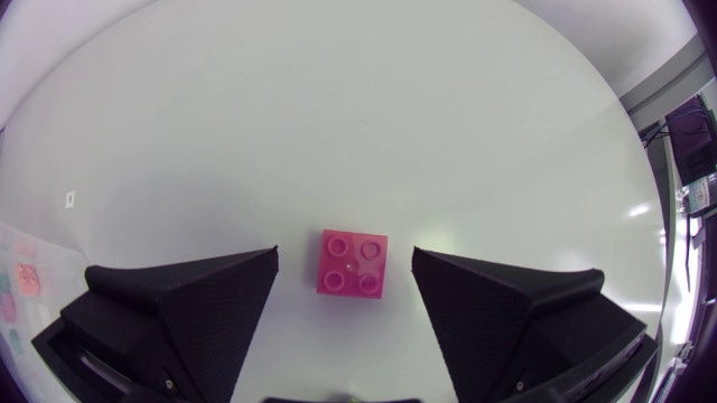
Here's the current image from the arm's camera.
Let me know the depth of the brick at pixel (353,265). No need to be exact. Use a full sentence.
The estimated depth of the brick at pixel (353,265) from the camera is 11 cm.

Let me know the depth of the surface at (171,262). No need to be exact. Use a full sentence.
The estimated depth of the surface at (171,262) from the camera is 12 cm.

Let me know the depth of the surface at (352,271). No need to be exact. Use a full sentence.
The estimated depth of the surface at (352,271) from the camera is 11 cm.

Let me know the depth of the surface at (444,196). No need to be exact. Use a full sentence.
The estimated depth of the surface at (444,196) from the camera is 15 cm.

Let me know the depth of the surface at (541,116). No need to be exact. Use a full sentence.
The estimated depth of the surface at (541,116) from the camera is 17 cm.

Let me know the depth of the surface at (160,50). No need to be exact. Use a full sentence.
The estimated depth of the surface at (160,50) from the camera is 17 cm.

